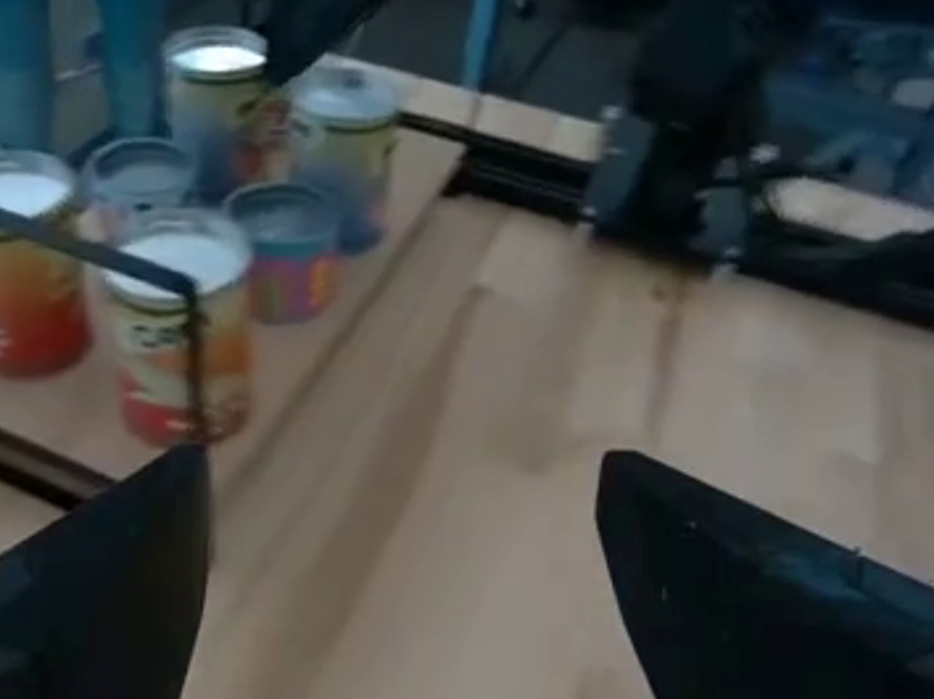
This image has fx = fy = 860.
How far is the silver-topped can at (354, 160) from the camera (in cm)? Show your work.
Physical span ≈ 5.7 cm
Endpoints: (294, 153), (389, 165)
Span in the image = √((389 − 294)² + (165 − 153)²) = 96 px
Distance from the camera = focal length × physical span / span in the image = 860 × 5.7 / 96 = 51.1 cm
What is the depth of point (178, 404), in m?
0.402
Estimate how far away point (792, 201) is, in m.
0.742
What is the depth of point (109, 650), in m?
0.070
